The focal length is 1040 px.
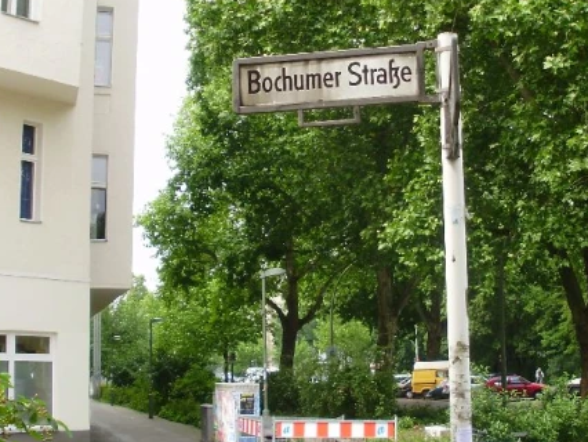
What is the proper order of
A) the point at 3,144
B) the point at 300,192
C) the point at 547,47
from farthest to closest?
the point at 300,192 > the point at 3,144 > the point at 547,47

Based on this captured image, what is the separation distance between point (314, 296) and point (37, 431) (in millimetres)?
41270

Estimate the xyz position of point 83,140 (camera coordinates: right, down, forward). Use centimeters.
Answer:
(-495, -191, 2491)

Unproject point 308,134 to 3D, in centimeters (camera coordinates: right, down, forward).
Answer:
(39, -232, 2803)

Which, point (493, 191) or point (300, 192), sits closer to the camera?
point (493, 191)

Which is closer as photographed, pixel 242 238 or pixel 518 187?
pixel 518 187

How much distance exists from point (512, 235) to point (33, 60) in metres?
11.1

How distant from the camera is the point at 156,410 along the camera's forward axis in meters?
43.5

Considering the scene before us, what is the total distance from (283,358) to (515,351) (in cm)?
3308

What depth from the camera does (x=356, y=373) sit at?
26.6m

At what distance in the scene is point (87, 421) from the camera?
2432 centimetres

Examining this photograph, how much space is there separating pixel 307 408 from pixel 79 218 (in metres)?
7.65

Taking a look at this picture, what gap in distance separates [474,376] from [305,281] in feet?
88.4

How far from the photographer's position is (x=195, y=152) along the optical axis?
36.4 meters

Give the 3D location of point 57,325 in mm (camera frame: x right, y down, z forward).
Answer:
(-5321, 2347, 23826)

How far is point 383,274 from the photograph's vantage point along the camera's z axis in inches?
1416

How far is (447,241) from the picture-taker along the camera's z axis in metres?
6.47

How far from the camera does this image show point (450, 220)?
21.2ft

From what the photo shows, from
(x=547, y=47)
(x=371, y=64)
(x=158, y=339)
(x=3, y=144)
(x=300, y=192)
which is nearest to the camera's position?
(x=371, y=64)

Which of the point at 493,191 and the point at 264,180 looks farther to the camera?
the point at 264,180

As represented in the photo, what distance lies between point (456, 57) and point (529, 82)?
1465 centimetres

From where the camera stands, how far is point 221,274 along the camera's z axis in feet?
128

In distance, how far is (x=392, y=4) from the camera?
21.1 meters
